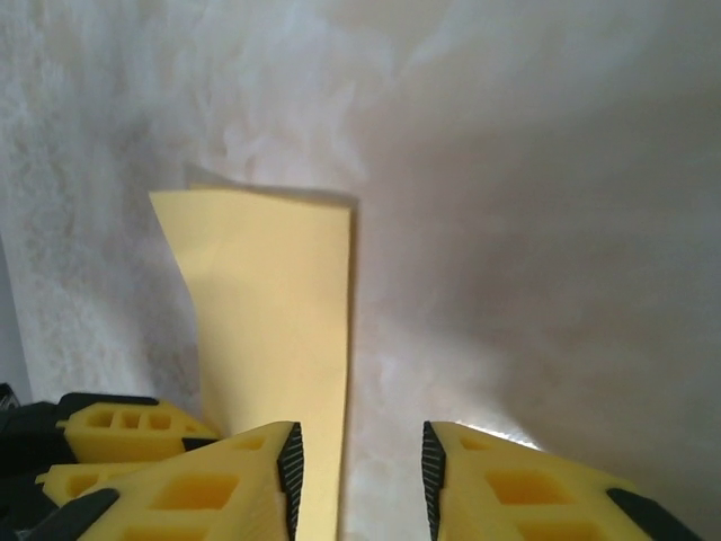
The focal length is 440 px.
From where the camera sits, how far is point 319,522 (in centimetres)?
15.7

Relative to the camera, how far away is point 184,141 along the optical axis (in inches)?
7.15

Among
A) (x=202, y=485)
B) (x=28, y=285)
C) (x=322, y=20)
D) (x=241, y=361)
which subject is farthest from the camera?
(x=28, y=285)

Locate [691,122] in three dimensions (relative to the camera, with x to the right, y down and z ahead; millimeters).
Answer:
(51, -24, 68)

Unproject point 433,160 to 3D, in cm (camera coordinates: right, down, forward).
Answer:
(1.7, -2.6, 10.1)

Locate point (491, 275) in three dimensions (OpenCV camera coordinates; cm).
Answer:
(2.8, 0.0, 9.6)

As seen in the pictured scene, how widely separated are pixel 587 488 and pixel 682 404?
0.088 ft

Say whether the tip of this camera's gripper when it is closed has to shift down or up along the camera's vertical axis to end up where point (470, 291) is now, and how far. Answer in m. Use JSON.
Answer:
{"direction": "up", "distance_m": 0.032}

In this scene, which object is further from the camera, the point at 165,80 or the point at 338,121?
the point at 165,80

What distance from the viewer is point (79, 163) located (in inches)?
11.22

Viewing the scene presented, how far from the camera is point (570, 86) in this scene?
0.079 meters

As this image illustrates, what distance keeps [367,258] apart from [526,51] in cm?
6.1

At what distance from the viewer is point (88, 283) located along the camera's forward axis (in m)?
0.315

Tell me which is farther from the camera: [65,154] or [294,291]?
[65,154]

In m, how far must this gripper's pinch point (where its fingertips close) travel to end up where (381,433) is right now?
0.036

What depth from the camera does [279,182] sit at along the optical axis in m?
0.142

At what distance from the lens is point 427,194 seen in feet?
0.340

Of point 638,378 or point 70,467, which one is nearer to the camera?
point 638,378

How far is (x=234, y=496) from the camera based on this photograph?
6.2cm

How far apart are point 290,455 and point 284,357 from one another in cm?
6.9

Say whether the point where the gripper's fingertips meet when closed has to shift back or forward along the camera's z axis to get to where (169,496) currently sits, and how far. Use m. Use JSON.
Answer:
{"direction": "back", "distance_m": 0.025}

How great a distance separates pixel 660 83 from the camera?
0.229 feet

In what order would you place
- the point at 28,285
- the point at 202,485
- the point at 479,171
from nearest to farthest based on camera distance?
1. the point at 202,485
2. the point at 479,171
3. the point at 28,285

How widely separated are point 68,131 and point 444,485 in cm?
32.7

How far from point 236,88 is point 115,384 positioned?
0.813 feet

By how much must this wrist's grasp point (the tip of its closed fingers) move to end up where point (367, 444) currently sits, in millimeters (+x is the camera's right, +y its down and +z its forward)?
(1, 15, 39)
